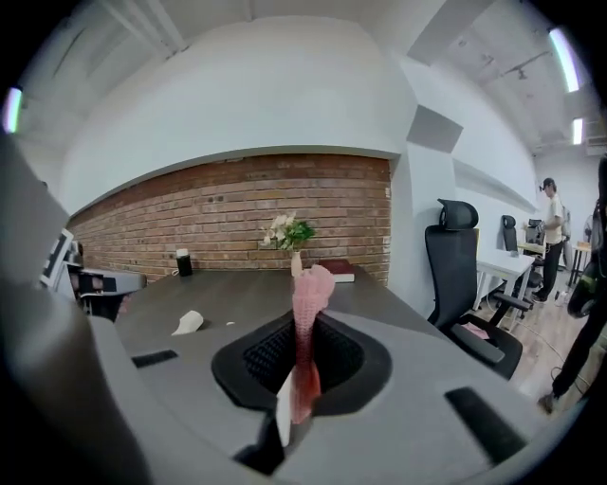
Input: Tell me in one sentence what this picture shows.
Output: A wide-angle gripper view shows a pinkish-red item in front of a dark table with flowers on it, in a bright room with a brick wall.
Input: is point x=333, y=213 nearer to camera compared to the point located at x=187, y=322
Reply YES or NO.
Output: NO
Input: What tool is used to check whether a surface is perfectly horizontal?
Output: A spirit level
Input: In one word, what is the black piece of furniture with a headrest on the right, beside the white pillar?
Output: Chair
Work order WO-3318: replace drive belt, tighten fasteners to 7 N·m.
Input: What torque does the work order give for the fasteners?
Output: 7 N·m
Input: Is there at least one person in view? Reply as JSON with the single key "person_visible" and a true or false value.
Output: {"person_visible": true}
